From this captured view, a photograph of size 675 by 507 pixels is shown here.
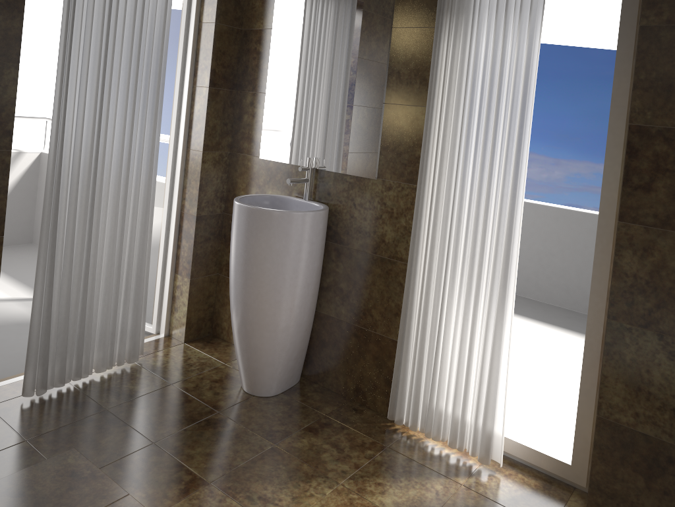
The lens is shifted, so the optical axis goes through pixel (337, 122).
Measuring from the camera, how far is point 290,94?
3.04 metres

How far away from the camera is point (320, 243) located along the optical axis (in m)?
2.67

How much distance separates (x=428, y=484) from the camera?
2.15m

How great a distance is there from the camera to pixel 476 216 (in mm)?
2349

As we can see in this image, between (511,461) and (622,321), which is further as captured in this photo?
(511,461)

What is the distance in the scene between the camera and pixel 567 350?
3.71 metres

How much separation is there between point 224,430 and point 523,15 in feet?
6.89

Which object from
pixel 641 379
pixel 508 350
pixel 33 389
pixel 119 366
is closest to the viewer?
pixel 641 379

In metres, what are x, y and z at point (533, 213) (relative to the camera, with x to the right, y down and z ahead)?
(1.65, 0.77, 4.80)

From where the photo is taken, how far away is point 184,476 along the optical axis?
80.8 inches

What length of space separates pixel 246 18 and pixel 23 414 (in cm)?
217

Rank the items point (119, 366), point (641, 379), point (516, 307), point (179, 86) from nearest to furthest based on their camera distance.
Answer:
point (641, 379) < point (119, 366) < point (179, 86) < point (516, 307)

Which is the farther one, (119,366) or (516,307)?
(516,307)

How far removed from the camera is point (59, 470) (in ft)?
6.03

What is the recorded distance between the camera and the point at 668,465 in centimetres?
194

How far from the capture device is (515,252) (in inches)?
89.8

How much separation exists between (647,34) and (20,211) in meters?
4.80

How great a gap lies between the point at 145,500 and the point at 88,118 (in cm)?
151

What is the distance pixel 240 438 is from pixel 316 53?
1.78 m

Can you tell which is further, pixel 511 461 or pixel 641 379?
pixel 511 461

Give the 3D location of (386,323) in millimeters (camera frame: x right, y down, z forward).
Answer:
(227, 929, 2631)

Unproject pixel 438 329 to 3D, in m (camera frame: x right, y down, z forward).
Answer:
(0.43, 0.88, 2.42)

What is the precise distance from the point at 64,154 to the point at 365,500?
183cm
